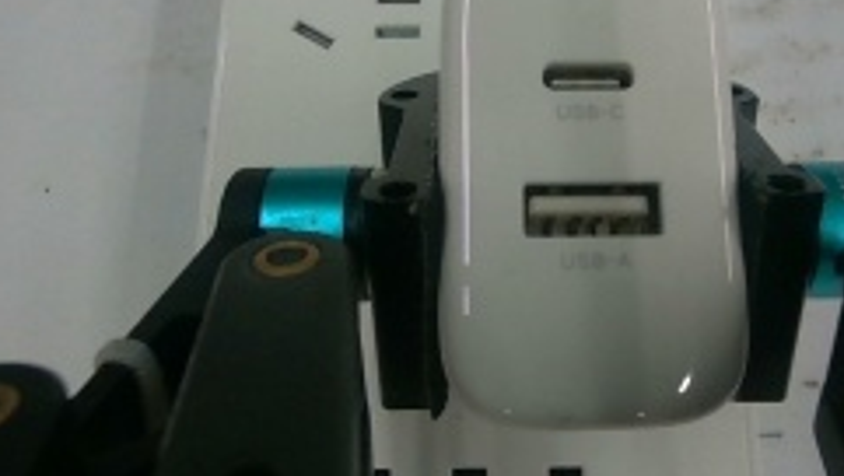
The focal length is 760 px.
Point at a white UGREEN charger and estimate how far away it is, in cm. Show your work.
Location: (590, 278)
Edge pixels: (443, 178), (733, 178)
Size in pixels = 733 − 443 = 290 px
True size ≈ 3.4 cm
Distance from the camera = focal length × true size ÷ size in pixels = 760 × 3.4 ÷ 290 = 8.9 cm
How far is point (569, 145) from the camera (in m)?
0.090
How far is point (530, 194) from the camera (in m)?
0.089
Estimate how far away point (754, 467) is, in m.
0.112
